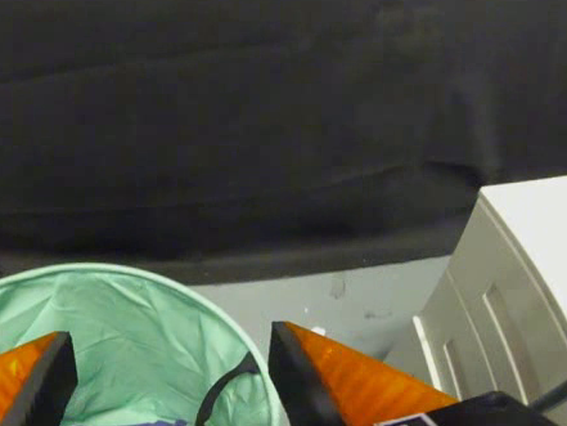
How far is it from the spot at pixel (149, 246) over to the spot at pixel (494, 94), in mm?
1009 mm

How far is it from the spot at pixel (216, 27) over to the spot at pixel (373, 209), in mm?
690 mm

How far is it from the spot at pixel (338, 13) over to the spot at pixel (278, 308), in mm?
866 mm

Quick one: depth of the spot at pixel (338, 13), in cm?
68.5 cm

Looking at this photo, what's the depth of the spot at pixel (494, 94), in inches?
37.3 in

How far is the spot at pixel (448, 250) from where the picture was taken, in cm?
128.4 cm

